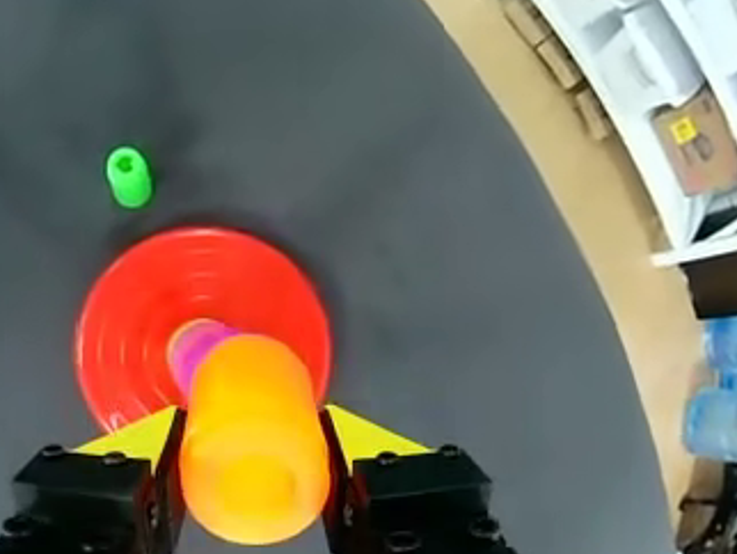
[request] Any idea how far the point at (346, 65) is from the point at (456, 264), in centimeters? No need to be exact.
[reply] 19 centimeters
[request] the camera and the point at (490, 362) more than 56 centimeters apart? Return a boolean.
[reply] false
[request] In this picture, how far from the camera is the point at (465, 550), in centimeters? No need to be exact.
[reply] 7 centimeters
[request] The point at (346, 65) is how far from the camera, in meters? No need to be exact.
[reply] 0.37 meters
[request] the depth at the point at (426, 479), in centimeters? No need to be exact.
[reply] 9 centimeters
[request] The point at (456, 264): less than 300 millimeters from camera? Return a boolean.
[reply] false
